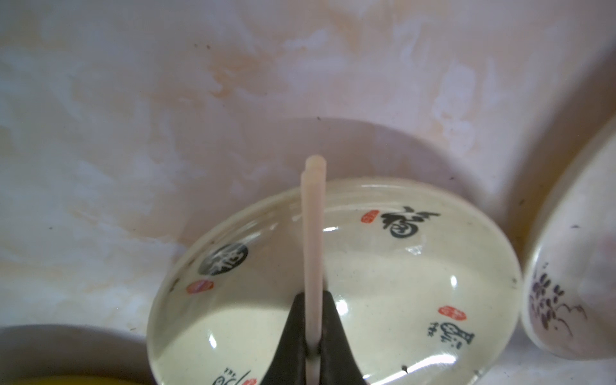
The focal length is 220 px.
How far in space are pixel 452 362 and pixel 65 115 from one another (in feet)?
0.619

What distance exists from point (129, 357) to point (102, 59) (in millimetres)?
124

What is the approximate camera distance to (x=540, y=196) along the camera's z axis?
0.093m

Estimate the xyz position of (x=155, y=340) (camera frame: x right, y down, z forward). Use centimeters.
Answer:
(-5.6, 5.3, 7.8)

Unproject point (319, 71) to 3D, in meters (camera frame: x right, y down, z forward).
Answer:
(0.003, -0.033, 0.067)

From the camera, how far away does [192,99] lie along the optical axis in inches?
2.61

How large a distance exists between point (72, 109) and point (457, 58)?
0.119 m

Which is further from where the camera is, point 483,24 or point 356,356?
point 356,356

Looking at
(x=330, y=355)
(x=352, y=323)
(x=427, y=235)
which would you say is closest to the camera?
(x=330, y=355)

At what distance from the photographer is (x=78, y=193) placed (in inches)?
2.89

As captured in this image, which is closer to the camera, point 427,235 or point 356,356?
point 427,235

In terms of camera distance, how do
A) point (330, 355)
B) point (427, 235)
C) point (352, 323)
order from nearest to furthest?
point (330, 355) < point (427, 235) < point (352, 323)

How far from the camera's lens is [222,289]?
0.086m

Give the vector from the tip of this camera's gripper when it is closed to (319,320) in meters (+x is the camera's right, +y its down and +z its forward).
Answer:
(0.003, -0.008, -0.024)

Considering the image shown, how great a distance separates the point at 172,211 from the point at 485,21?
11.9 centimetres

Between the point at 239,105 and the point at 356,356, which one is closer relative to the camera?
the point at 239,105

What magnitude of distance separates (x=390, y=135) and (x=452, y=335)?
0.344ft

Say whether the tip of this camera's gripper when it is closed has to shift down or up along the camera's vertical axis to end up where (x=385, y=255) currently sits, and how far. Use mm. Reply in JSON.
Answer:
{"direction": "up", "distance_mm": 23}

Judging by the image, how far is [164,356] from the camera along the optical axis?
83 millimetres

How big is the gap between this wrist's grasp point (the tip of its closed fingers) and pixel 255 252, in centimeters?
3.7

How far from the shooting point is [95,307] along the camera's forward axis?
9.2 cm

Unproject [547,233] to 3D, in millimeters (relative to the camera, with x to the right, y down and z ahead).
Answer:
(85, 17, 77)

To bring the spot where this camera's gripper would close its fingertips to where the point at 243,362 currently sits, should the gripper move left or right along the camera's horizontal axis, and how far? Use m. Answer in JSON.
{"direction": "left", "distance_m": 0.033}

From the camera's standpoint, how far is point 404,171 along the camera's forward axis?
82 millimetres

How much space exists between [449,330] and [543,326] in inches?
1.81

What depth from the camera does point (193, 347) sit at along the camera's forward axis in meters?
0.091

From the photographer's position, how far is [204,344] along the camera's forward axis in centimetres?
9.4
